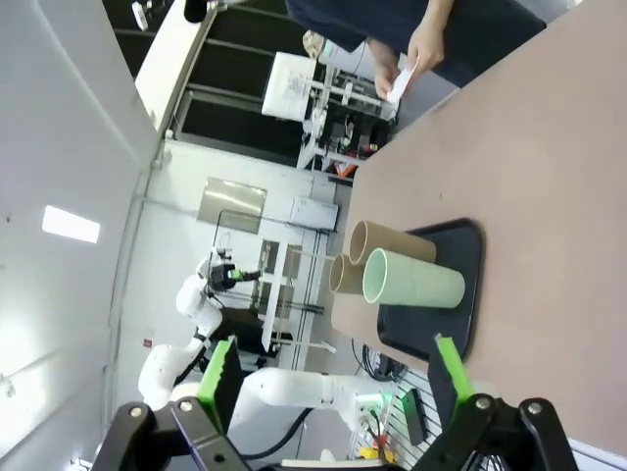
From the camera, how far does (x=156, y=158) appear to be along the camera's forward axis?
425.7 centimetres

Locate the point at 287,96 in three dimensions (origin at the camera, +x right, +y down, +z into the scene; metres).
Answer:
(-0.267, -1.426, 3.240)

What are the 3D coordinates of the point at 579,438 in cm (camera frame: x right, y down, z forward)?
(30.0, 22.1, 27.3)

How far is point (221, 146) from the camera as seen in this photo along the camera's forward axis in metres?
4.573

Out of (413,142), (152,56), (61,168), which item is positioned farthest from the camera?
(152,56)

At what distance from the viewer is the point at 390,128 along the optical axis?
324.6 cm

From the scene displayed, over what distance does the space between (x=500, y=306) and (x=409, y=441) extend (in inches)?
21.73

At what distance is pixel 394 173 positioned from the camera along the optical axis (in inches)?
37.40

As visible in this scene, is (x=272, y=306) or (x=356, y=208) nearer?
(x=356, y=208)

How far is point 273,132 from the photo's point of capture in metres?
4.776

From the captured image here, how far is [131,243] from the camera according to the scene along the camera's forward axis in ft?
12.853

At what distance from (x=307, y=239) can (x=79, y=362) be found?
3077 millimetres

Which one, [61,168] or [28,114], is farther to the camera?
[61,168]

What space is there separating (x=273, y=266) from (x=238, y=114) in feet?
7.260

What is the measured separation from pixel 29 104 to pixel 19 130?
0.563 ft

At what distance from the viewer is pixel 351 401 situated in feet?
3.234

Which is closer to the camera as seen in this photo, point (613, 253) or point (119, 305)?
point (613, 253)

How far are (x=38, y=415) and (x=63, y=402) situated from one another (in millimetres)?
506

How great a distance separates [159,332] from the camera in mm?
4002

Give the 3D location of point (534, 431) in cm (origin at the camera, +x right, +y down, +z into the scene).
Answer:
(6.0, 5.2, 7.4)

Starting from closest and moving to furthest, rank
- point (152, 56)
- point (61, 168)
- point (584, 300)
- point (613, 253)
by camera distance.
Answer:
point (613, 253) < point (584, 300) < point (61, 168) < point (152, 56)

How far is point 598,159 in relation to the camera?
1.083 ft

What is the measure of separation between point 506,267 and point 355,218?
29.62 inches
